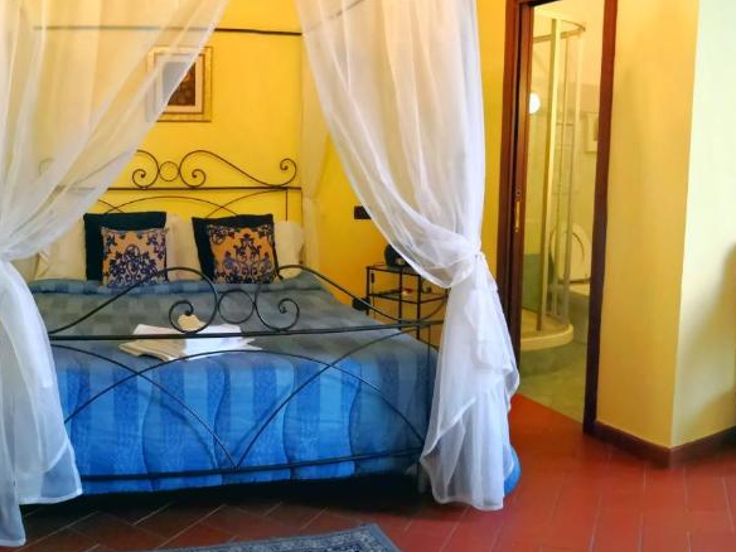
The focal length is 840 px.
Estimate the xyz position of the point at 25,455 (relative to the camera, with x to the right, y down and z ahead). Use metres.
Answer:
(-1.03, 0.54, 2.68)

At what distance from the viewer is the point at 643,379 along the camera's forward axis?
3.51m

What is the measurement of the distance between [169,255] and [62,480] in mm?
1968

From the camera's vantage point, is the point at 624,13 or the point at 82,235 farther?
the point at 82,235

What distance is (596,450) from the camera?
11.8ft

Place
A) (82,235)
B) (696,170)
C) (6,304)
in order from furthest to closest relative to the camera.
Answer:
(82,235), (696,170), (6,304)

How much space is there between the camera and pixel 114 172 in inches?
106

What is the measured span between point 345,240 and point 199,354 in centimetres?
247

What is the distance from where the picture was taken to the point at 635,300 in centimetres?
352

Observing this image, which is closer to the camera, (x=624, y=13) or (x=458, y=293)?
(x=458, y=293)

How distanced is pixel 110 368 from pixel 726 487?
2.32 metres

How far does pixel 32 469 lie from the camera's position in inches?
106

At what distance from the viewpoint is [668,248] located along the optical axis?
11.0ft

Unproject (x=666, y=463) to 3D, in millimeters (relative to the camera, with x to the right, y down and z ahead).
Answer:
(1224, 769, 3394)

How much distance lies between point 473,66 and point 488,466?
4.58 feet

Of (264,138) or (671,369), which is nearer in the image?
(671,369)

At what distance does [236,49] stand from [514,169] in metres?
1.85

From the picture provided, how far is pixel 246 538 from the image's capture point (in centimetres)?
281

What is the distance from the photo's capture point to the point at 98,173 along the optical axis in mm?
2703

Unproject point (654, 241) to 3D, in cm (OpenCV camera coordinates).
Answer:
(119, -14, 341)

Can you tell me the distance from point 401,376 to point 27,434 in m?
1.21

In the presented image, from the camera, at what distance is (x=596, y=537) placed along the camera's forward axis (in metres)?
2.78

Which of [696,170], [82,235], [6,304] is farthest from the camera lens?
[82,235]
